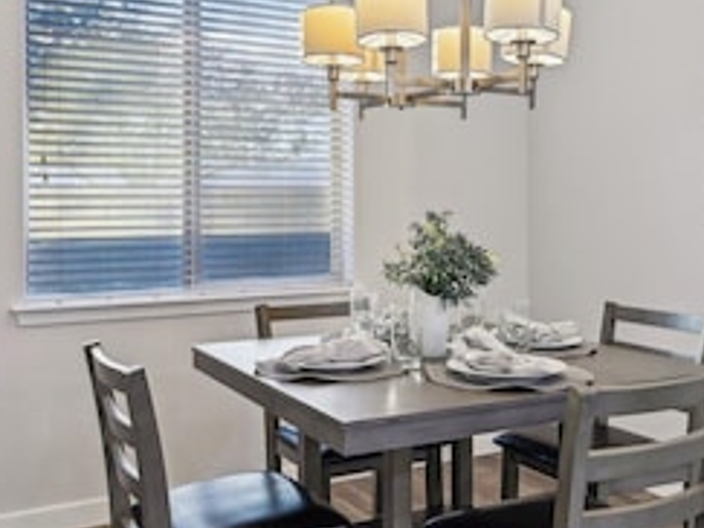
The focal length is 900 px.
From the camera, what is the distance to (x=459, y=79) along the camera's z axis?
2.35m

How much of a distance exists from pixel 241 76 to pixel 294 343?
5.44 ft

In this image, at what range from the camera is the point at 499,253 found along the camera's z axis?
15.0ft

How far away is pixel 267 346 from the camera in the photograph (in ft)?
8.74

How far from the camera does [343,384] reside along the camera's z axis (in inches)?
83.6

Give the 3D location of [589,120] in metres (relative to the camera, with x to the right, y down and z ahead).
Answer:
(1.15, -0.70, 4.25)

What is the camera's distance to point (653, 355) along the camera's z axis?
2.56 metres

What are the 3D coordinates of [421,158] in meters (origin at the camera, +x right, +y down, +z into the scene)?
(0.34, -0.52, 4.33)

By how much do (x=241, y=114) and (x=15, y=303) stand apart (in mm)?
1227

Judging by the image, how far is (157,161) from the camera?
3.77m

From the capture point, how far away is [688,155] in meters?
3.74

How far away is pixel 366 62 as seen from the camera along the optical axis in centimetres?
265

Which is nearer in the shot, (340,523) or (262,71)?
(340,523)

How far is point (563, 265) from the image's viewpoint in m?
4.44

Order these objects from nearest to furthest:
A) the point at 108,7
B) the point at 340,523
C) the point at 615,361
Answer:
the point at 340,523, the point at 615,361, the point at 108,7

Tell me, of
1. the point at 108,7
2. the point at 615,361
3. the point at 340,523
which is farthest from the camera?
the point at 108,7

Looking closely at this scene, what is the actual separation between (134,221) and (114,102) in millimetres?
494

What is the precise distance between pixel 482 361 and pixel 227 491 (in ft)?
2.25

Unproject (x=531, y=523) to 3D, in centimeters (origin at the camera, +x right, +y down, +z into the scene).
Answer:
(40, 57, 200)

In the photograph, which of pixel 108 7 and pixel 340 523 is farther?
pixel 108 7

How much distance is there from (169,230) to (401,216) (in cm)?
112

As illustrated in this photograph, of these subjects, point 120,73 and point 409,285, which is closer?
point 409,285

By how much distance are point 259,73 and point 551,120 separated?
60.0 inches
